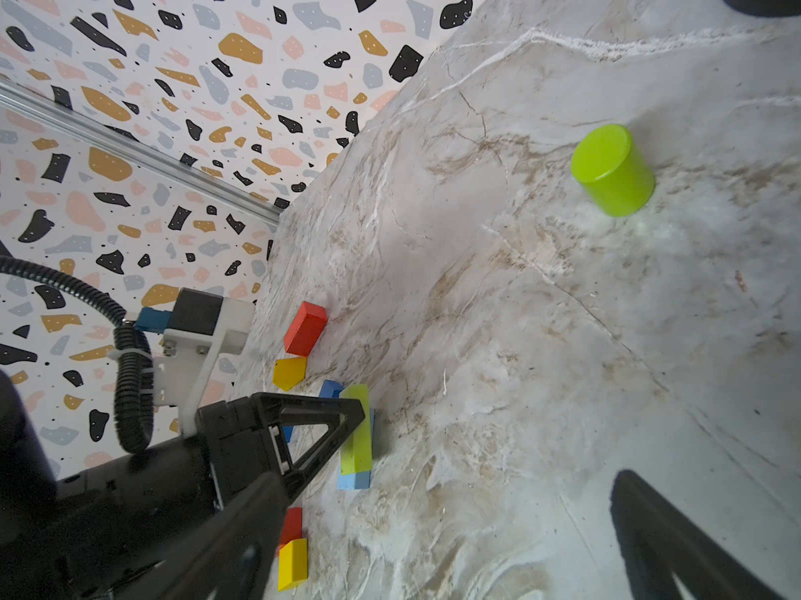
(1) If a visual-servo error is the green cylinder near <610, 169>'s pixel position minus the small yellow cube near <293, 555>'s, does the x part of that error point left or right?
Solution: Right.
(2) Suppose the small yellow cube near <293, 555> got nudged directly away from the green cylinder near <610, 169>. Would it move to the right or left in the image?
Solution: Left.
